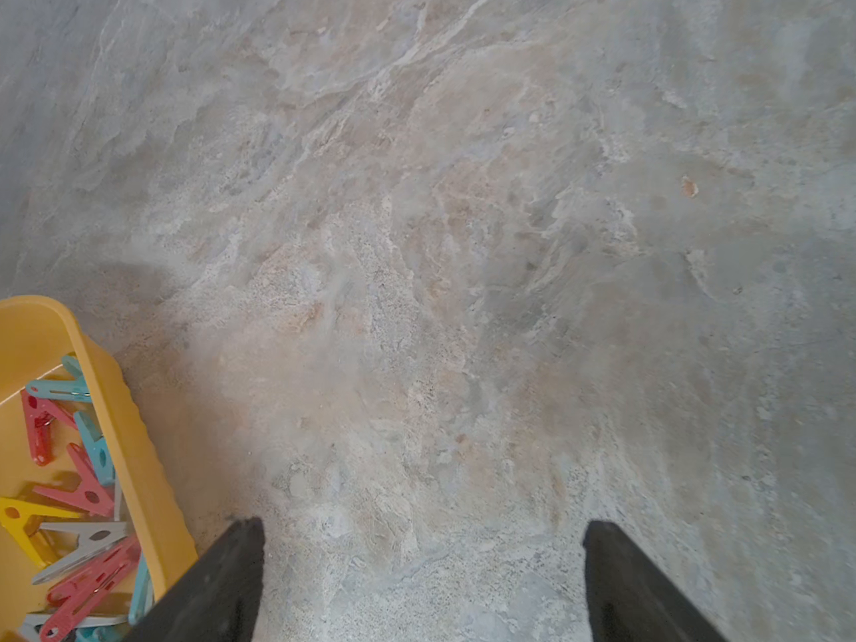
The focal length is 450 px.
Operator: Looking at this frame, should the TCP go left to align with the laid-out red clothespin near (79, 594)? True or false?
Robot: true
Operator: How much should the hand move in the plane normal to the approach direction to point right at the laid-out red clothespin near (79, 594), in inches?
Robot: left: 7.7 inches; down: 6.7 inches
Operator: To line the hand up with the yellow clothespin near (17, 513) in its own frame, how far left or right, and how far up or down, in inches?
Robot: left: 10.0 inches; down: 6.1 inches
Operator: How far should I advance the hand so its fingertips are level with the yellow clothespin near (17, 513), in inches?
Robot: about 4.9 inches
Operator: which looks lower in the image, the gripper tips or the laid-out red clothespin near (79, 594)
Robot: the laid-out red clothespin near (79, 594)
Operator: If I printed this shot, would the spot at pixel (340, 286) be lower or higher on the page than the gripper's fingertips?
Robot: higher
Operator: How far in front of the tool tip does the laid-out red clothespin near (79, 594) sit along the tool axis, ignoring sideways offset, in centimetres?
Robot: about 8.9 centimetres
